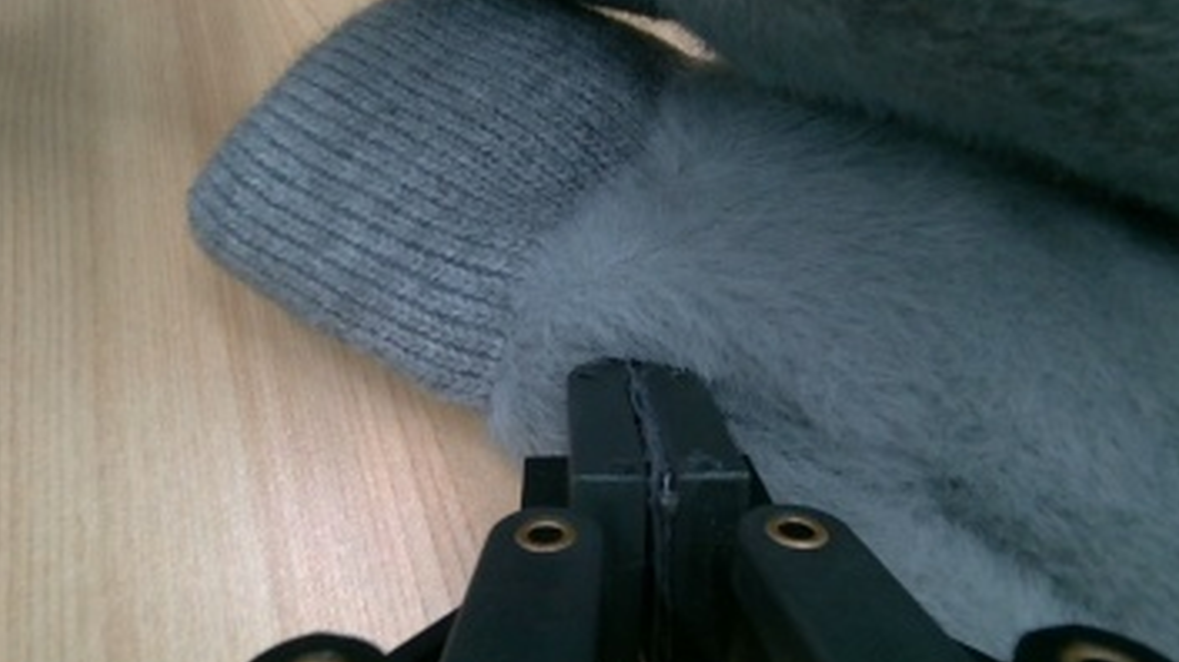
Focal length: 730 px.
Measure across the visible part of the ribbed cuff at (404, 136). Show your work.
True size ≈ 5.4 cm
Edge pixels: (293, 67), (552, 227)
Apparent size = √((552 − 293)² + (227 − 67)²) = 304 px
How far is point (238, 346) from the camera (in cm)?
14.4
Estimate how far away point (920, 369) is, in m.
0.092
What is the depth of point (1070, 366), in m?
0.091
